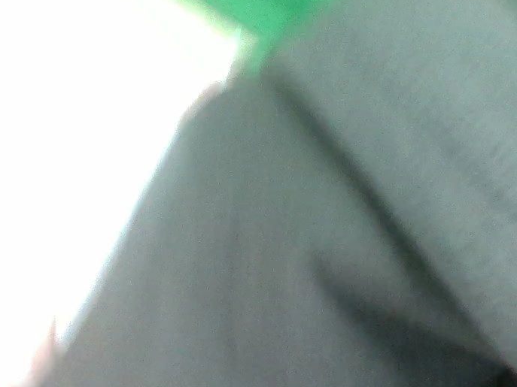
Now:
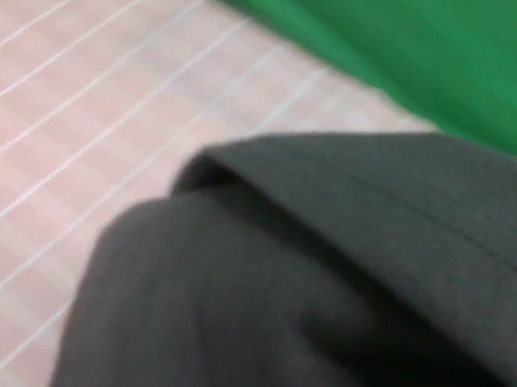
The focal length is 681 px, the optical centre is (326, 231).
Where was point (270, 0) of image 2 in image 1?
out of view
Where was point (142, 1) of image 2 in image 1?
out of view
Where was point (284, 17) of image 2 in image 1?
out of view
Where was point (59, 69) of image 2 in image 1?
out of view
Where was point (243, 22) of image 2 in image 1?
out of view
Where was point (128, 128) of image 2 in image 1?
out of view
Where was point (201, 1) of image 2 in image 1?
out of view
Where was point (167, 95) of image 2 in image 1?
out of view
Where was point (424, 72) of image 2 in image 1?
out of view
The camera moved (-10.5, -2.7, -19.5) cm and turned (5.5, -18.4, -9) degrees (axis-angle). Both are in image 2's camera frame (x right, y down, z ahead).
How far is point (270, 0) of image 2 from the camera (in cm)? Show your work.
In image 1: out of view, so can't triangulate
Depth by eye ≈ 61.9 cm
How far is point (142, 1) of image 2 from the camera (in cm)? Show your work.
In image 1: out of view, so can't triangulate
Depth by eye ≈ 65.4 cm
